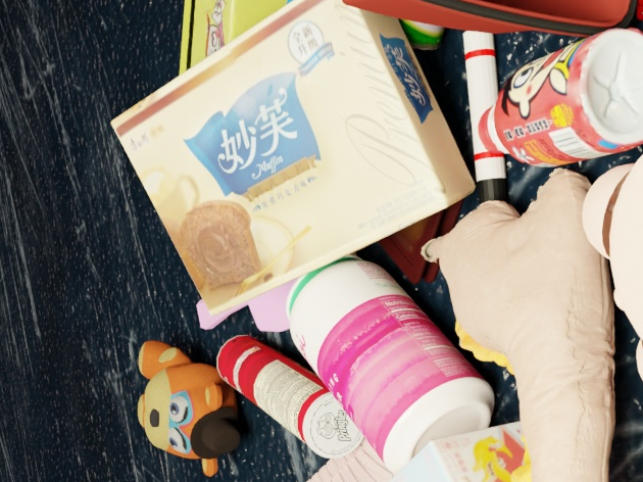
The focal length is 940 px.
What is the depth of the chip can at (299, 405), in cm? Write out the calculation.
Opposite edges: (225, 343), (357, 447)
Actual size parallel to the image plane: about 14.3 cm
Size in the image = sqrt((357 - 225)^2 + (447 - 343)^2) = 168 px
Depth = focal length * actual size / size in the image = 940 * 14.3 / 168 = 80.0 cm
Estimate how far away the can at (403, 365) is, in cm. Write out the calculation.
Opposite edges: (318, 268), (446, 436)
Actual size parallel to the image plane: about 15.0 cm
Size in the image = sqrt((446 - 318)^2 + (436 - 268)^2) = 211 px
Depth = focal length * actual size / size in the image = 940 * 15.0 / 211 = 66.8 cm
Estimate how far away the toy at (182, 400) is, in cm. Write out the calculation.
Opposite edges: (145, 341), (214, 475)
Actual size parallel to the image plane: about 15.3 cm
Size in the image = sqrt((214 - 145)^2 + (475 - 341)^2) = 151 px
Depth = focal length * actual size / size in the image = 940 * 15.3 / 151 = 95.2 cm
